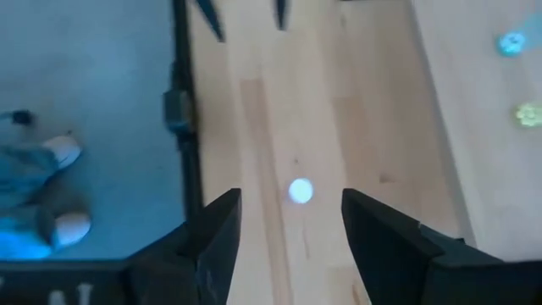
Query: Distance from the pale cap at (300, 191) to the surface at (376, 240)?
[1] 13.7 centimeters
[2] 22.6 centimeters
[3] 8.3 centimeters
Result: 2
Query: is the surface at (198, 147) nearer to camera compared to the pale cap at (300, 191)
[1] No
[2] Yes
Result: 1
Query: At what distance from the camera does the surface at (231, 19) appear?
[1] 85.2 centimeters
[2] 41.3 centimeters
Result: 2
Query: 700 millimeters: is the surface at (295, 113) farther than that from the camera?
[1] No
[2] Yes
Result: 1
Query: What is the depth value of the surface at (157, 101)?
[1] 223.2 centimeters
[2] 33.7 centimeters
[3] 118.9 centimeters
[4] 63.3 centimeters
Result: 3
